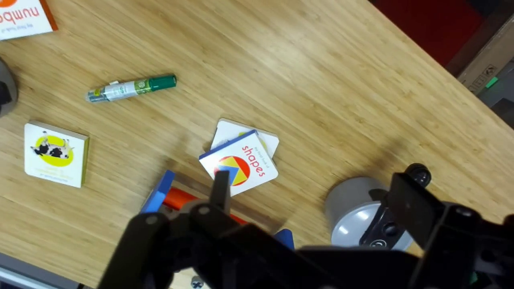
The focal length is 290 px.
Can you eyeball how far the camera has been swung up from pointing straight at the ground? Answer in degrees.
about 28 degrees
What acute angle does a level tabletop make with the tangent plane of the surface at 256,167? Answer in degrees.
about 1 degree
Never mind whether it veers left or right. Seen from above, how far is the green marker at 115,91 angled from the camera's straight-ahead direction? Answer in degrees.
about 79 degrees
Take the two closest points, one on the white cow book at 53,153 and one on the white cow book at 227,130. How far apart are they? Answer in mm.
about 197 mm
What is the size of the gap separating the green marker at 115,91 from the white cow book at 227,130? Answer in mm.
about 84 mm
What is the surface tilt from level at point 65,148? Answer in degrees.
about 3 degrees
